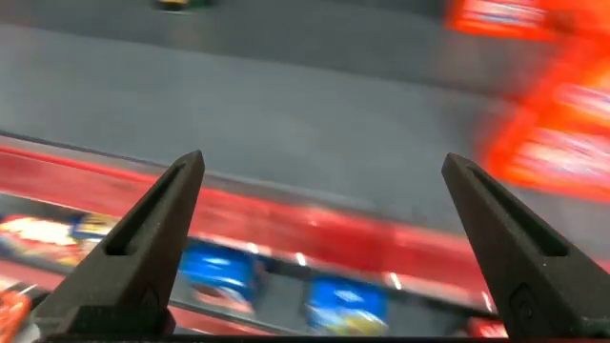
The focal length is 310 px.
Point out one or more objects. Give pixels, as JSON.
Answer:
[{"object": "shelf", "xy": [286, 105]}]

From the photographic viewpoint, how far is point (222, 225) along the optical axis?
30.6 cm

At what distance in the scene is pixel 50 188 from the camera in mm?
374

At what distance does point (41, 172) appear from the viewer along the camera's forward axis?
0.373 metres

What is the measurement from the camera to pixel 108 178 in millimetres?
352
